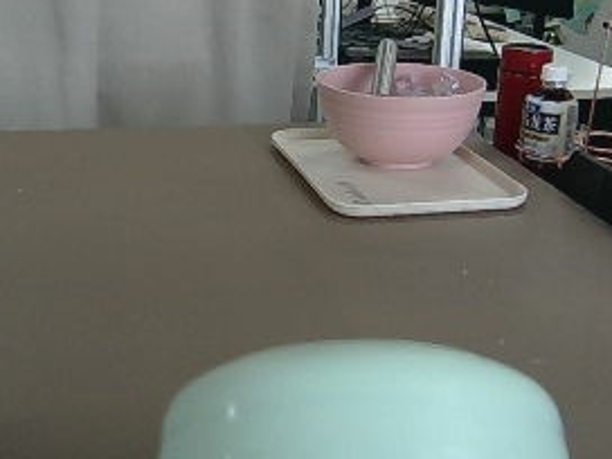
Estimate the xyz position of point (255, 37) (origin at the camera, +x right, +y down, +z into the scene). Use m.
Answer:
(-0.093, -0.354, 1.892)

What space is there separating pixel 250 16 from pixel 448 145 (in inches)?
31.41

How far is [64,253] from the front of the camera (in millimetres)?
927

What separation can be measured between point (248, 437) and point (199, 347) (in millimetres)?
640

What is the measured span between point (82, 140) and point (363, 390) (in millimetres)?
1188

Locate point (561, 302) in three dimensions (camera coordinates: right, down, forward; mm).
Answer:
(209, 59, 865)

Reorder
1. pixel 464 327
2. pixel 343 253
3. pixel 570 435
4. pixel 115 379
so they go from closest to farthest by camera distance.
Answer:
pixel 570 435
pixel 115 379
pixel 464 327
pixel 343 253

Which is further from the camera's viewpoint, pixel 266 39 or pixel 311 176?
pixel 266 39

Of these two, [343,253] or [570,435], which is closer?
[570,435]

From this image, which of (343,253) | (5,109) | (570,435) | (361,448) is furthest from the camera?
(5,109)

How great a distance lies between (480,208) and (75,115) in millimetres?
1000

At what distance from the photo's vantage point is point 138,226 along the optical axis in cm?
100.2

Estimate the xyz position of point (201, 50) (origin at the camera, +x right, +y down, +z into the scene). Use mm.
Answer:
(-193, -330, 1897)

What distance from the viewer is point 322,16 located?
6.398 ft

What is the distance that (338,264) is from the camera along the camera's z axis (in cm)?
92.7

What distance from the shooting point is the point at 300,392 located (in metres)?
0.135

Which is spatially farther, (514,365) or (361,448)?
(514,365)

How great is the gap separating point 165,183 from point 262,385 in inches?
39.38

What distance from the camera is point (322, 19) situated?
195.2cm

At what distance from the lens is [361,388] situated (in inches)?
5.31

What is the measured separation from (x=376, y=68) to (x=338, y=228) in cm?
29.8

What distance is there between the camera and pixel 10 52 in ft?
5.951

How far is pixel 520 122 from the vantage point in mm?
1285
